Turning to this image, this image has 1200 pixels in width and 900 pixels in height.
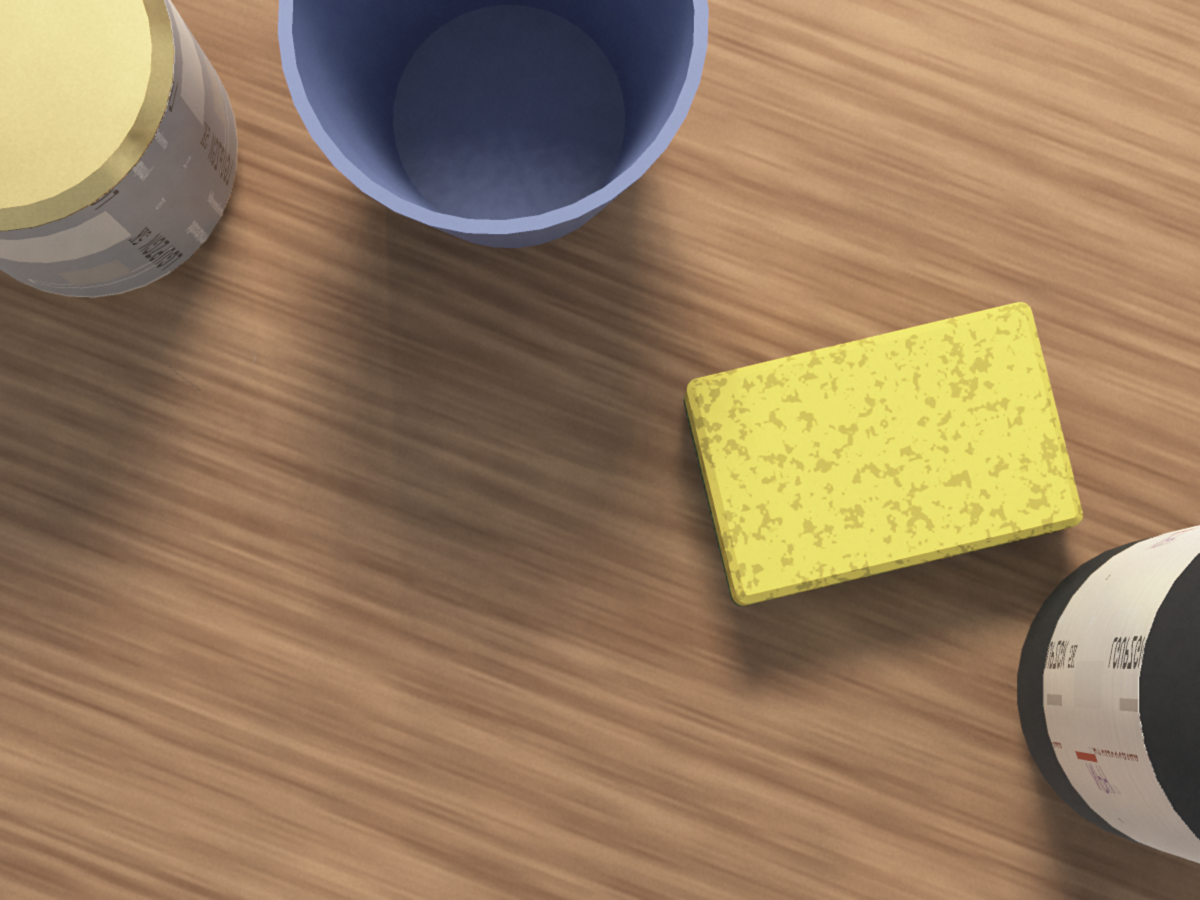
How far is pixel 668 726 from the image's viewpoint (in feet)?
2.17

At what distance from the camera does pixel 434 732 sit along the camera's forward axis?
66.1 centimetres

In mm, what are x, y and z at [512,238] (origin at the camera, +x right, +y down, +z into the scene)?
(-20, -47, 597)

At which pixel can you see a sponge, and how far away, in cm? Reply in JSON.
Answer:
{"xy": [881, 454], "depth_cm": 63.8}

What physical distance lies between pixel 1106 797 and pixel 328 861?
0.637ft

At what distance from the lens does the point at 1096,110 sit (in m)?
0.67

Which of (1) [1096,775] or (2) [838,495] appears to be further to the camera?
(2) [838,495]

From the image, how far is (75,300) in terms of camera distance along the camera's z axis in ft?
2.20

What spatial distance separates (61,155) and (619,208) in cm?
16.1

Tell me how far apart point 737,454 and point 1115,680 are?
132 mm

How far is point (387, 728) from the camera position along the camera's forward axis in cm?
66.1

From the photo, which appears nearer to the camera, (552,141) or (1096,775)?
(1096,775)

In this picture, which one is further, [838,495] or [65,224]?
[838,495]

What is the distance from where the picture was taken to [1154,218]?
67.2cm

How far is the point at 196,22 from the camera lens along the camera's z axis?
2.217 ft

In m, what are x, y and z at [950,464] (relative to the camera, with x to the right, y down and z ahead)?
(0.084, 0.003, 0.638)

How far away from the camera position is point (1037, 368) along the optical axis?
64.0 cm

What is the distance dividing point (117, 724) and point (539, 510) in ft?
0.38
